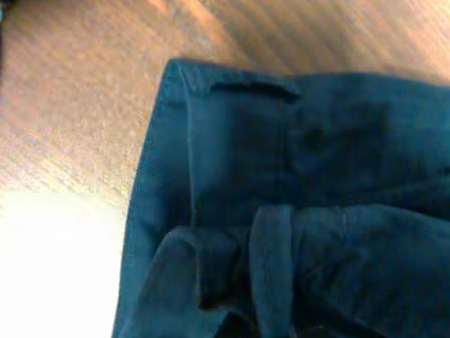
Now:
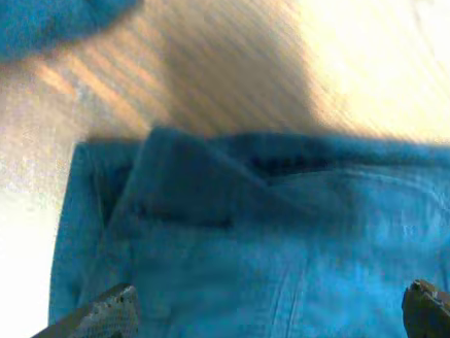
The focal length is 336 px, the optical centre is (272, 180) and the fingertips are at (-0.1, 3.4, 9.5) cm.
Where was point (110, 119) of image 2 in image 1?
[201, 40]
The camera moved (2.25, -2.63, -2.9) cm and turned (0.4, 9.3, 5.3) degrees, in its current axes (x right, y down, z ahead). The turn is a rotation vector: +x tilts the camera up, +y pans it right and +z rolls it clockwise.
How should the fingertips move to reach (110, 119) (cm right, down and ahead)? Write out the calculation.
Match in image 1: (201, 40)
Lens distortion: small
Without the rotation = (201, 40) rotated by (-0.4, -9.3, -5.3) degrees = (128, 46)
Shift in y = 46 - 119 = -73 px
Pixels from centre = 46 - 180 = -134 px
Depth = (focal length × move down - pixels from centre × move ahead) / shift = (336 × (-2.63) - (-134) × (-2.9)) / (-73) = (-883.68 - 388.6) / (-73) = -1272.28 / (-73) = 17.4 cm
Right of the camera = (x - centre x) × depth / focal length = (110 - 272) × 17.4 / 336 = -8.4 cm
Down from the camera = (y - centre y) × depth / focal length = (119 - 180) × 17.4 / 336 = -3.2 cm
Offset = (right, down, depth) - fingertips = (-8.4, -3.2, 17.4) - (-0.1, 3.4, 9.5) = (-8.3, -6.6, 7.9) cm
Is that point where the fingertips would close? no
